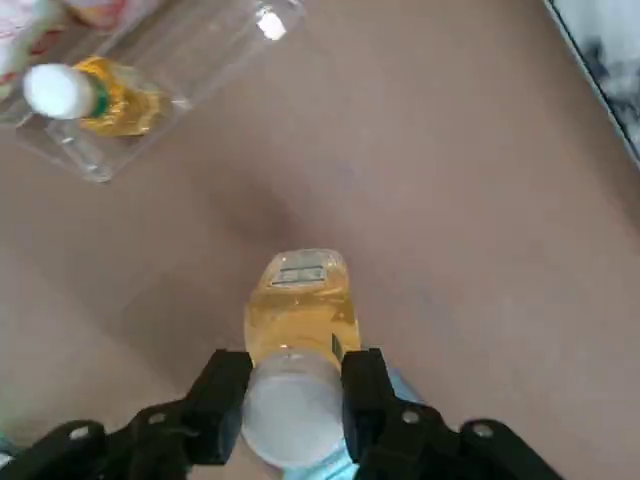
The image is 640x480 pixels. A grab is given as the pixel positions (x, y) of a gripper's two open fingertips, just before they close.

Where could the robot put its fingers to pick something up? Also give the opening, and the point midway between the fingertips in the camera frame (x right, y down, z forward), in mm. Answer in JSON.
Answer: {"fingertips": [[77, 131], [79, 55]], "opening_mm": 62, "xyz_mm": [-209, -128, 327]}

